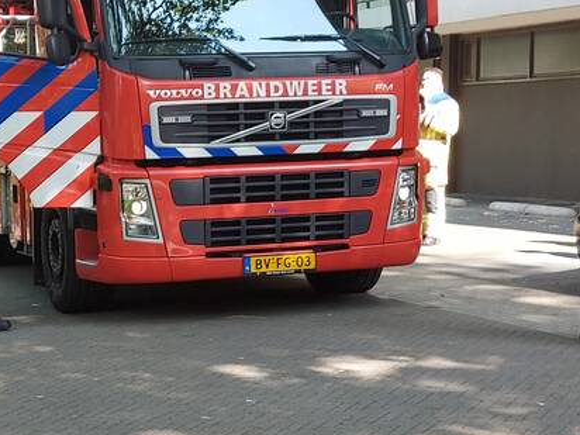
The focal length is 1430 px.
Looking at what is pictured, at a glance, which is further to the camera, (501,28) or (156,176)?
(501,28)

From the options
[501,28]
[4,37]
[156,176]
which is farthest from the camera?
[501,28]

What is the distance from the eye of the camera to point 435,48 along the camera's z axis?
10.5m

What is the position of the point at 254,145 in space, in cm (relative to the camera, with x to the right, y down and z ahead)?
(-24, -49, 978)

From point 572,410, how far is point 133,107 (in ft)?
13.0

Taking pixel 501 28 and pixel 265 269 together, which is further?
pixel 501 28

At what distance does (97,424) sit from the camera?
6.92 meters

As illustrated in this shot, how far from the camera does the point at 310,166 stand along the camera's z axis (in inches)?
392

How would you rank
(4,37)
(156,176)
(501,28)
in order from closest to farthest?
(156,176), (4,37), (501,28)

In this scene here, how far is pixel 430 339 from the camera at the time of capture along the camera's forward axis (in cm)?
917

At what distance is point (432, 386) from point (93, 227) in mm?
3330

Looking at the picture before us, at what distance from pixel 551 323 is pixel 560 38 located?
12.2 meters

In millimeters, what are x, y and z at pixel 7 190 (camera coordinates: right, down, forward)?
(-2264, -211, 11712)

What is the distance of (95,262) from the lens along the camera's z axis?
10.1 m

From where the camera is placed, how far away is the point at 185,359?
8.66 meters

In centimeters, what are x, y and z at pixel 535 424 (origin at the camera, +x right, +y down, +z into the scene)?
(115, 97, 665)

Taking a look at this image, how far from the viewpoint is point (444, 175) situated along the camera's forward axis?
14609 millimetres

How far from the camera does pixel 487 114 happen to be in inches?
916

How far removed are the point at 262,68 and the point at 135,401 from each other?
313 centimetres

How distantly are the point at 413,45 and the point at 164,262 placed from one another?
7.80 feet

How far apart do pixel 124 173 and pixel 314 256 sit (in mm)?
1457

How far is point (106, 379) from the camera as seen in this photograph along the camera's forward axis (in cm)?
810
